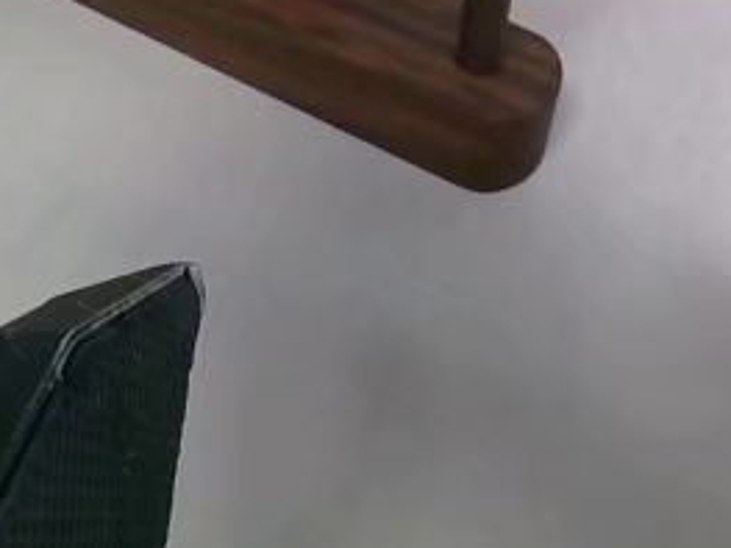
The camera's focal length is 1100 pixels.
> What's the spatial distance between the spot at <462, 70> and the spot at <615, 490> (m)? Tell me briefly.
Measured in 3D, the distance from the spot at <462, 70> to the spot at <615, 490> is 0.072 m.
> What's the spatial distance between the spot at <368, 23> and the spot at <115, 23> (m)? Tell me briefly.
Measured in 3D, the distance from the spot at <368, 23> to the spot at <115, 23> is 0.052 m.
> What's the spatial distance between the spot at <26, 393> and the spot at <176, 23> (m)? Tell me briefly.
Measured in 3D, the distance from the spot at <26, 393> to the spot at <176, 23> is 0.136 m.
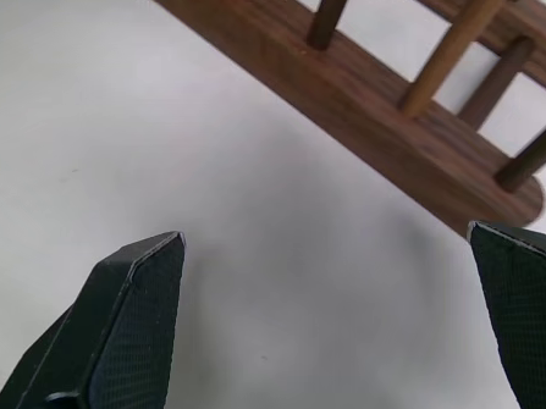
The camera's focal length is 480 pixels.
> What's the spatial distance between the spot at <331, 188> and the spot at <175, 144> (m)? Tell me briefly.
Measured in 3D, the distance from the spot at <331, 188> to the spot at <175, 144> is 0.050 m.
> What's the spatial distance between the spot at <266, 94> and the spot at <524, 297> (m)? Tell me briefly.
Measured in 3D, the distance from the spot at <266, 94> to the spot at <524, 297> is 0.113 m.
> What's the spatial distance between the spot at <447, 230> and the spot at <274, 403> (m)? Tell me briefly.
Measured in 3D, the distance from the spot at <447, 230> to the spot at <274, 403> is 0.080 m.
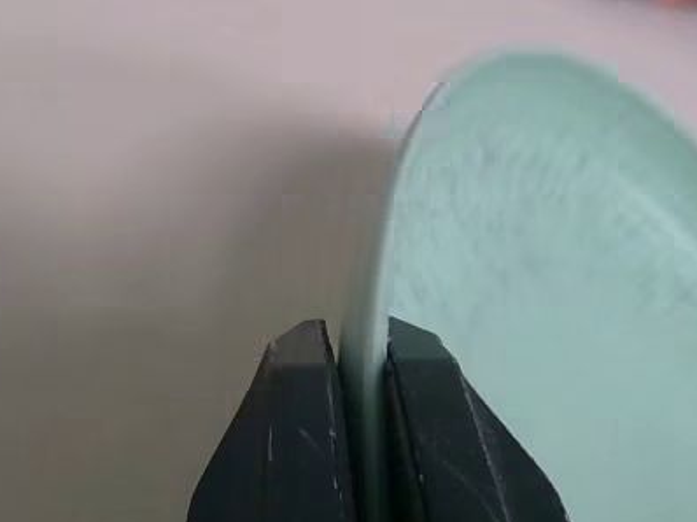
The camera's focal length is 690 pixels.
> What's the spatial distance between the spot at <615, 295> and the spot at <424, 426> (m)? Tell me briefly.
Measured in 3D, the distance from the spot at <615, 295> to the spot at <424, 426> is 0.127 m.
> What's the spatial distance between the spot at <386, 431> and the spot at <477, 473> (m)? Tell me briefly.
Measured in 3D, the distance from the spot at <386, 431> to the spot at <477, 473> is 0.011 m.
> What's the spatial distance between the spot at <589, 296> and the spot at <582, 105> (m)? Tell me briefly.
Measured in 3D, the distance from the spot at <589, 296> to the spot at <582, 105> is 0.049 m.
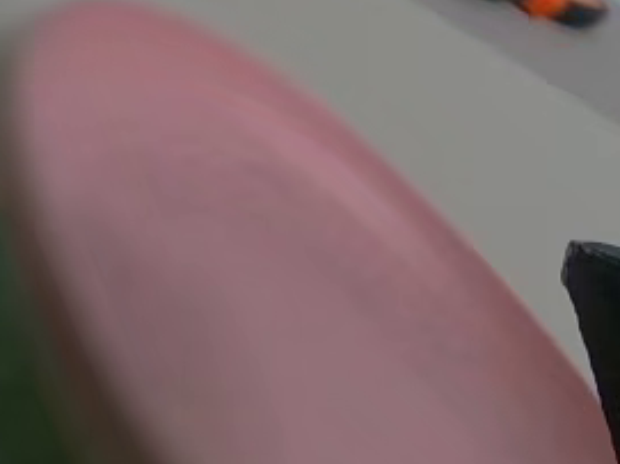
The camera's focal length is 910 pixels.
> What's the spatial distance between the spot at <225, 266> and the spot at <534, 72> (m)? Tell me briefly.
Measured in 3D, the distance from the spot at <225, 266> to the spot at <534, 72> is 0.281 m.
> What's the spatial distance between the spot at <287, 190> and the spot at <481, 40> (m)? Tell me briefly.
Measured in 3D, the distance from the spot at <287, 190> to the spot at <481, 40> is 0.220 m.
> What's the spatial distance between the spot at <444, 334> and the spot at <390, 213> (m)? Tell me briefly.
Measured in 3D, the distance from the spot at <444, 334> to the spot at <390, 213> is 0.036 m.
